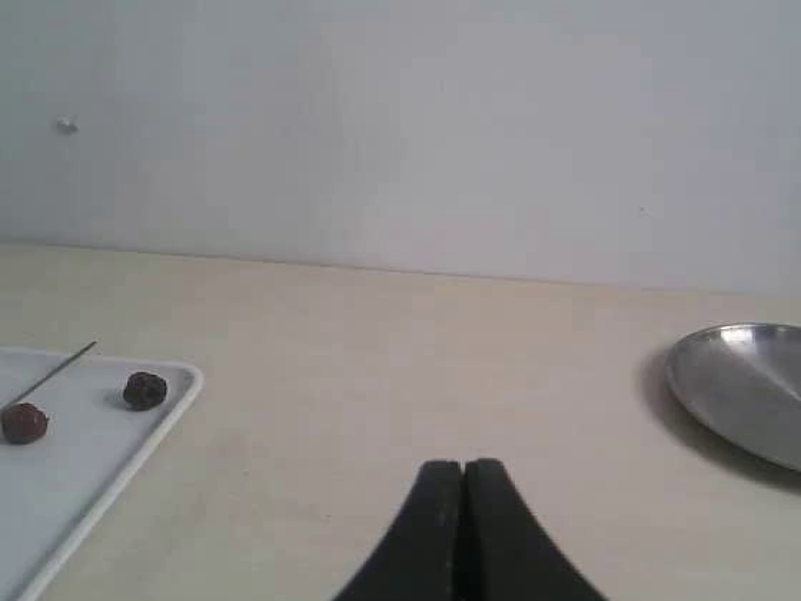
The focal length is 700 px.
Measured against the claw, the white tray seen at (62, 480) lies left.
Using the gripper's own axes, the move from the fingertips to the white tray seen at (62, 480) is 8.9 inches to the left, 6.3 inches down and 10.1 inches forward.
